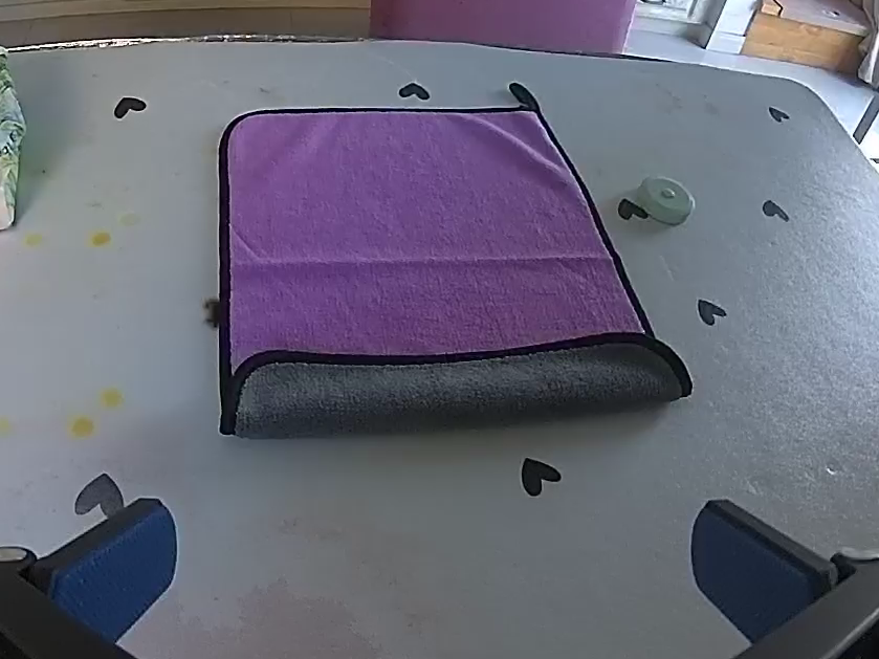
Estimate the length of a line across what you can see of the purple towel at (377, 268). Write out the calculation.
Actual span ~ 29.8 cm
Endpoints: (222, 274), (618, 261)
Span in the image = sqrt((618 - 222)**2 + (274 - 261)**2) = 396 px
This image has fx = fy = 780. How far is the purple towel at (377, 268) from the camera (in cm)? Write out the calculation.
Distance = focal length * actual span / span in the image = 780 * 29.8 / 396 = 58.7 cm
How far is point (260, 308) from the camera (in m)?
0.510
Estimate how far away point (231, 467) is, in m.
0.437
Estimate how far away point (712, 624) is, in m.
0.418
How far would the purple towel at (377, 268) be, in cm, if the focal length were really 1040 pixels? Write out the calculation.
Distance = focal length * actual span / span in the image = 1040 * 29.8 / 396 = 78.3 cm
